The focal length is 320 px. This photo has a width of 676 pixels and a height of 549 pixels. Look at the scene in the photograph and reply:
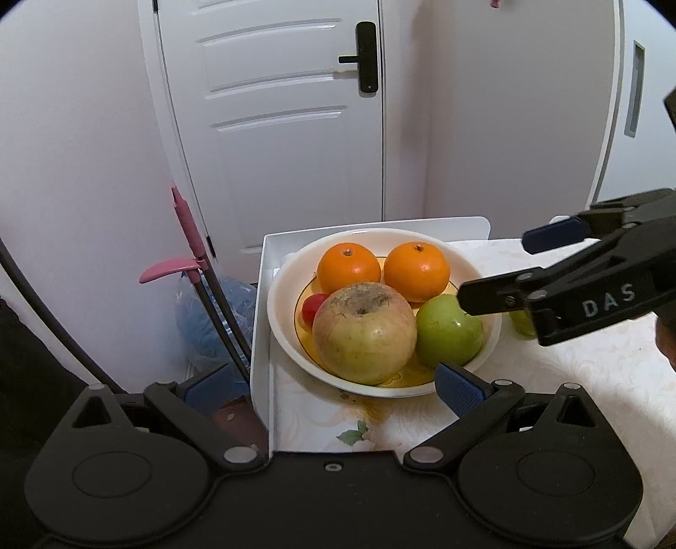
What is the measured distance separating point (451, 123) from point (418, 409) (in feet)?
3.295

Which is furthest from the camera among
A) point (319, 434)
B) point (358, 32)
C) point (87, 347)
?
point (358, 32)

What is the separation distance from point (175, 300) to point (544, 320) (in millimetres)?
1153

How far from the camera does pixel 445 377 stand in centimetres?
12.1

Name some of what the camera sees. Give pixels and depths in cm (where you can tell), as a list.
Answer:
- small green fruit (522, 323)
- pink-handled broom (190, 237): 42.0 cm
- white bowl (279, 334): 23.2 cm
- large yellowish apple (363, 334): 19.1 cm
- white tray (262, 321): 25.0 cm
- green apple (448, 336): 20.5 cm

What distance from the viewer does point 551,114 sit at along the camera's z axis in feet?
1.480

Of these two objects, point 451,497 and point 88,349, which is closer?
point 451,497

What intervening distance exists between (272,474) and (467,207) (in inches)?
40.83

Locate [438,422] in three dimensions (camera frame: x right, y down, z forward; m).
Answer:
(0.076, 0.095, 0.210)

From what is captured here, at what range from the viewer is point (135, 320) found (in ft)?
2.500

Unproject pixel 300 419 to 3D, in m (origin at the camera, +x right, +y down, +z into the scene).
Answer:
(-0.024, 0.090, 0.215)

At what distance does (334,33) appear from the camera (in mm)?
798

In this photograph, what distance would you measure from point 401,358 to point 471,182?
0.868 meters

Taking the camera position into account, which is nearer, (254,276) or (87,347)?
(87,347)

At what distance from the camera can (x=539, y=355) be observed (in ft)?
0.796

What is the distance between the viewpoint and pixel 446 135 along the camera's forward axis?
3.139 ft

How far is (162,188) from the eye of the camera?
969 millimetres

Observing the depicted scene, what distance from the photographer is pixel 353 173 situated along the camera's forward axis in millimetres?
1176
